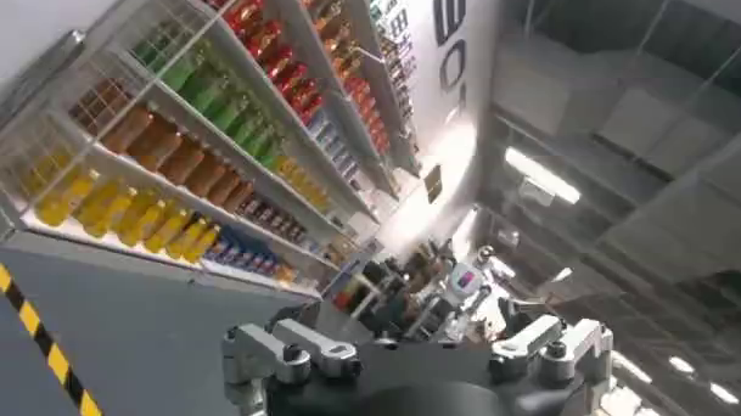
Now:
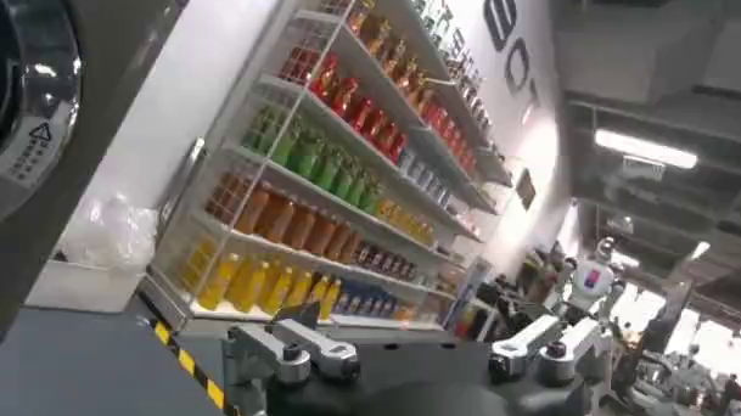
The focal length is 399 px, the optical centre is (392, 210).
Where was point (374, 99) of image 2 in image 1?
[296, 51]
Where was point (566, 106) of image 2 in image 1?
[488, 117]
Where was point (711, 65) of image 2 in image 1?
[610, 119]
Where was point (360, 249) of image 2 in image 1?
[249, 201]
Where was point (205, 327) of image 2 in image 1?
[38, 244]
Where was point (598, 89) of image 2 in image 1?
[518, 110]
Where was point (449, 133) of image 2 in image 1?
[368, 109]
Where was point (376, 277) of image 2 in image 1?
[262, 233]
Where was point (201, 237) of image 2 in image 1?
[55, 142]
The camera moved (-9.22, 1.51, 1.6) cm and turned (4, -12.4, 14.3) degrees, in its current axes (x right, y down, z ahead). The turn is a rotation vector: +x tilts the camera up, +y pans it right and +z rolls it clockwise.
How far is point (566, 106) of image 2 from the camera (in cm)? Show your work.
In image 1: (488, 117)
Lens distortion: small
Corrected for the turn = (488, 117) rotated by (-4, 12.4, -14.3) degrees = (558, 107)
Disparity in x = 558 - 566 = -8 px, too small to triangulate
Depth: about 453.4 cm
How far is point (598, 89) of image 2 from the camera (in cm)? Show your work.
In image 1: (518, 110)
Lens distortion: small
Corrected for the turn = (518, 110) rotated by (-4, 12.4, -14.3) degrees = (589, 90)
Disparity in x = 589 - 598 = -9 px, too small to triangulate
Depth: about 380.2 cm
